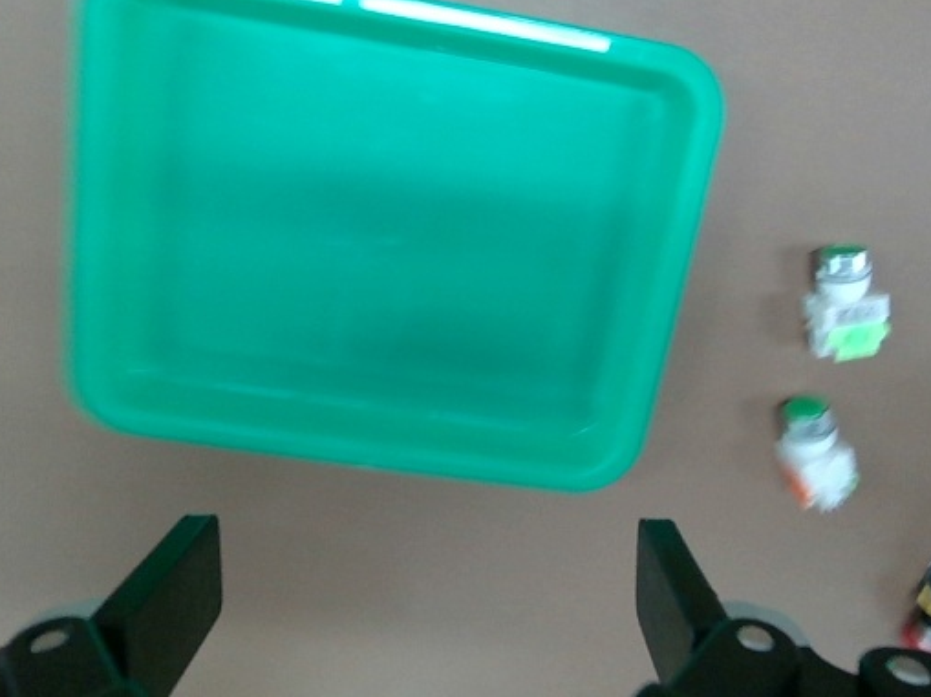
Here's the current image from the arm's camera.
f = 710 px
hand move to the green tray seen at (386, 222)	1.6 inches left, 2.6 inches up, 9.8 inches forward
